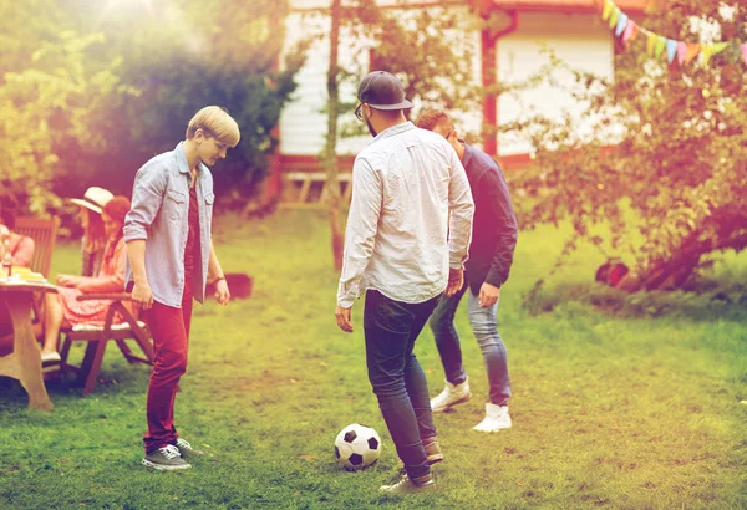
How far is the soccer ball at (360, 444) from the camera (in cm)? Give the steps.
Edge pixels: (333, 446), (381, 446)
Actual size ≈ 24.0 cm
Size in the image = 381 - 333 = 48 px
Focal length ≈ 1080 px
Depth = focal length × actual size / size in the image = 1080 × 24.0 / 48 = 540.0 cm
